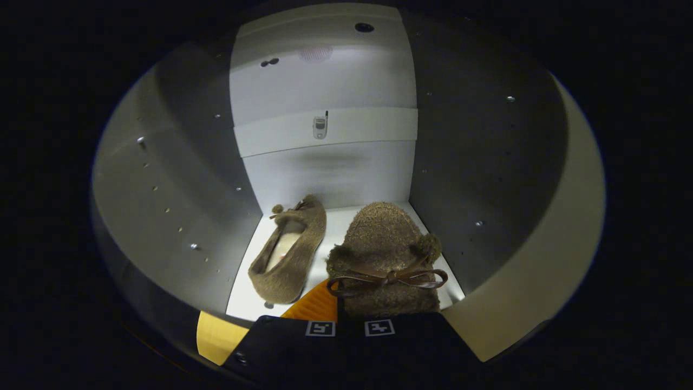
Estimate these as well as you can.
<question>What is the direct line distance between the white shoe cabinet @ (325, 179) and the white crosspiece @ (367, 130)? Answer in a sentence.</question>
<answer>Taking depth into account, the white shoe cabinet @ (325, 179) and the white crosspiece @ (367, 130) are 5.2 inches apart.</answer>
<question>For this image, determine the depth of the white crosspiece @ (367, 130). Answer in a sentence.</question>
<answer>The camera sees the white crosspiece @ (367, 130) at a depth of 11.2 inches.</answer>
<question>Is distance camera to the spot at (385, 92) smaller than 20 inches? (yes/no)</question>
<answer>yes</answer>
